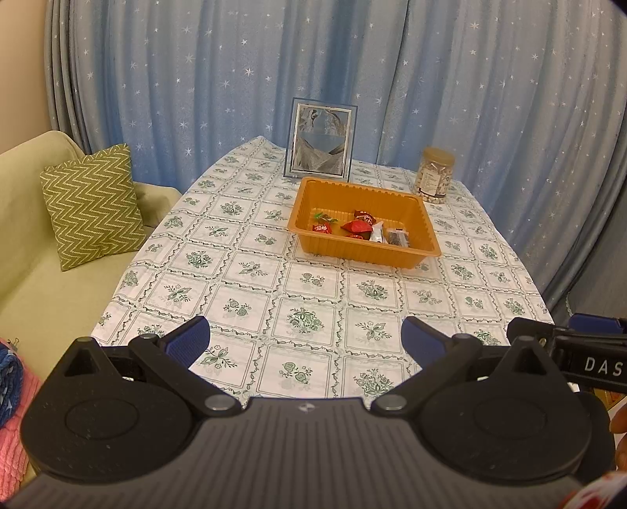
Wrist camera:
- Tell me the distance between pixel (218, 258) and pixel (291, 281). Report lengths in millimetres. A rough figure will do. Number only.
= 137
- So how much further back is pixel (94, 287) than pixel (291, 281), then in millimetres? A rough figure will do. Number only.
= 326
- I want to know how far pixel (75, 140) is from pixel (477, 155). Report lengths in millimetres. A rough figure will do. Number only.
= 1764
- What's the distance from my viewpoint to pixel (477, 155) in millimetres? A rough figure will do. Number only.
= 963
